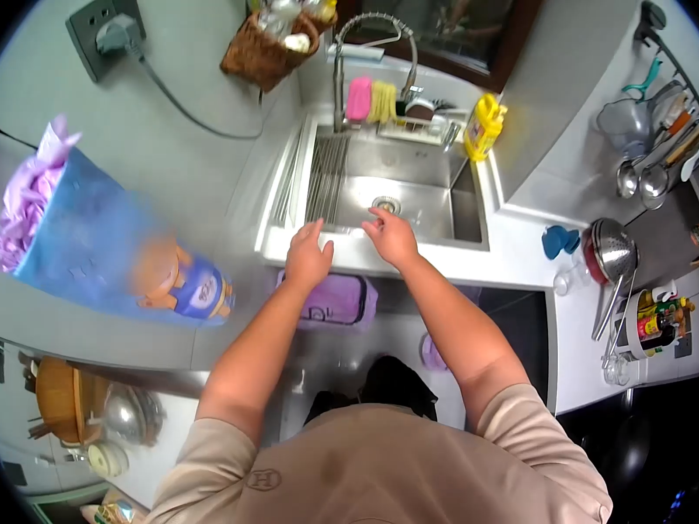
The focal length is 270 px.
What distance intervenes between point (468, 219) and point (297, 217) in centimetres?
53.9

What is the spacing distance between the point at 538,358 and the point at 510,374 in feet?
1.968

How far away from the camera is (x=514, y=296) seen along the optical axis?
0.925m

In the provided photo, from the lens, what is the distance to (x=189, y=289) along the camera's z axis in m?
0.230

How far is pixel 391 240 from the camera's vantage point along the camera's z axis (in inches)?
17.63

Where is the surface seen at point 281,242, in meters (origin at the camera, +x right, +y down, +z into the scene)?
(-0.177, -0.052, 0.688)

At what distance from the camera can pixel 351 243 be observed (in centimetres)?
72.2

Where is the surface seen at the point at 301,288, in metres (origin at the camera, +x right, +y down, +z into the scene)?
(-0.076, 0.041, 0.421)

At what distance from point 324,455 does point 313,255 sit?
0.318m

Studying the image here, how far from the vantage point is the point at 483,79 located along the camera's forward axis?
25.67 inches

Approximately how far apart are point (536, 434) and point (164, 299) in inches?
14.69

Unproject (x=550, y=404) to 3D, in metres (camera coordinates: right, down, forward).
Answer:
(0.590, 0.426, 0.542)

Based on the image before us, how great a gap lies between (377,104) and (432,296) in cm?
59.1

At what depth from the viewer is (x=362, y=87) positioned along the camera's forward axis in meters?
0.634

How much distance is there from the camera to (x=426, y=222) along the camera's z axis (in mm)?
1131

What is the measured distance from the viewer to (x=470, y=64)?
25.36 inches

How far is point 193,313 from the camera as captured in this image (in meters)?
0.247
